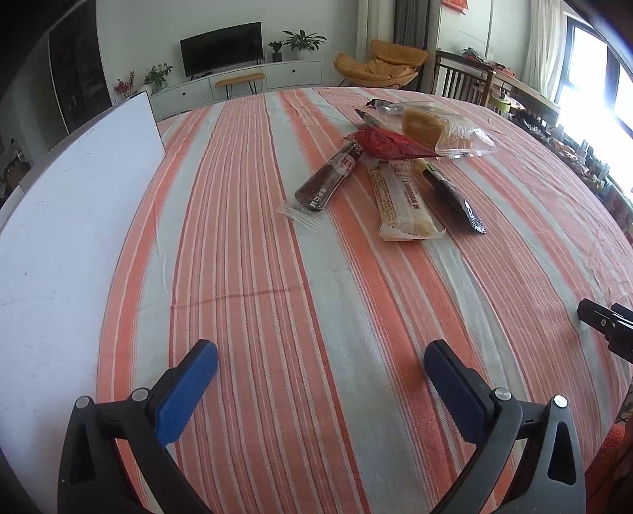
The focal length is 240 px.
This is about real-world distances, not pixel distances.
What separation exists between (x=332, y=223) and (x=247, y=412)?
128 mm

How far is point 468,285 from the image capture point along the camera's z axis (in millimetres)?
136

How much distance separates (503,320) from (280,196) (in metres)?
0.185

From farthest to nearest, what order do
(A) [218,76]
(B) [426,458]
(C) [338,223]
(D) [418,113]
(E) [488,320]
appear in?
1. (A) [218,76]
2. (D) [418,113]
3. (C) [338,223]
4. (E) [488,320]
5. (B) [426,458]

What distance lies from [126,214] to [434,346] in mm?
255

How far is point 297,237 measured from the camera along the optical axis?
6.23 inches

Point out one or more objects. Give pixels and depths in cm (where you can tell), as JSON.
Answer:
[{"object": "white board", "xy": [71, 221]}, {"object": "orange chair", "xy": [379, 65]}, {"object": "red packet", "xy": [390, 146], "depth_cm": 15.7}, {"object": "TV", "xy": [222, 49]}, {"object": "white cabinet", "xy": [290, 74], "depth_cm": 194.4}, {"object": "striped cloth", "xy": [276, 245], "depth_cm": 15.4}]

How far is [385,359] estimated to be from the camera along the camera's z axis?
0.111m

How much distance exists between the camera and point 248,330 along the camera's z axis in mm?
121

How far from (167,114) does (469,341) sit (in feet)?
9.895

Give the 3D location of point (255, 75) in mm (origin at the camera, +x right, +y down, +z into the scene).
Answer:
(-638, -1964, 1782)

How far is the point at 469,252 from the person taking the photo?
152 millimetres

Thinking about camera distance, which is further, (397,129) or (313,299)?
(397,129)

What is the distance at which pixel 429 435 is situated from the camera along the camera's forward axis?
87 mm

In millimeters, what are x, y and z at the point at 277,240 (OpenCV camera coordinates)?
(-27, -20, 157)

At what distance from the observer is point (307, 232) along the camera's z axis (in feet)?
0.528

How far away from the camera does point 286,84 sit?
6.643 feet

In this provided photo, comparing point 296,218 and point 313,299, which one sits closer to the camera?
point 313,299
